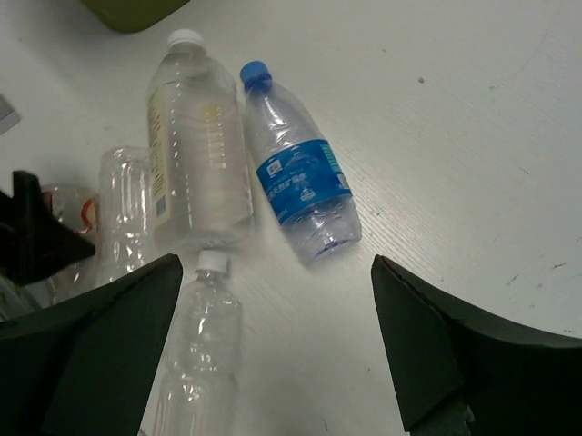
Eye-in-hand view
1. If someone at the camera is told to take the leftmost of the two, which do they pick, the white-capped plain bottle at (201, 188) or the blue-capped bottle at (304, 182)?
The white-capped plain bottle.
2. Suppose the white-capped plain bottle at (201, 188) moved straight down the image without any sideways drift. Would it end up in the left half of the frame?
Yes.
